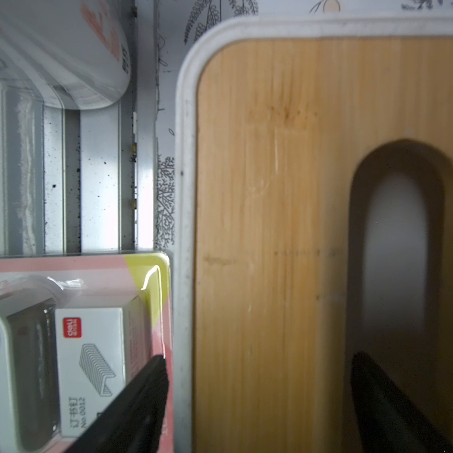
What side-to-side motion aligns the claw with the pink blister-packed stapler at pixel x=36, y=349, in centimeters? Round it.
My estimate is 10 cm left.

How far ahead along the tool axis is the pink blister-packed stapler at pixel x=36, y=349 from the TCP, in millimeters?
It's 15 mm.

